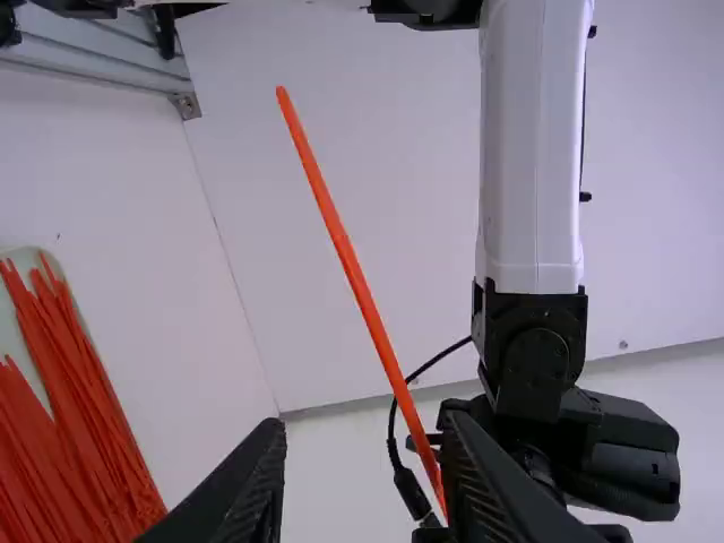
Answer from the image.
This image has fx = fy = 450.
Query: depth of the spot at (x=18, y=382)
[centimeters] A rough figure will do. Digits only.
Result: 38
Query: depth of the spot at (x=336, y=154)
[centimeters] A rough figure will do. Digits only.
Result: 78
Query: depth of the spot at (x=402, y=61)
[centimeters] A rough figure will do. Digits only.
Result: 73
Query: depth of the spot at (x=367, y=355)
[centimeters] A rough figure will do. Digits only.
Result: 90
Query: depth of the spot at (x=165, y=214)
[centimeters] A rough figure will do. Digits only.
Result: 67
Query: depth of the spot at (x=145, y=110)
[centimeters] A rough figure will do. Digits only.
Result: 67
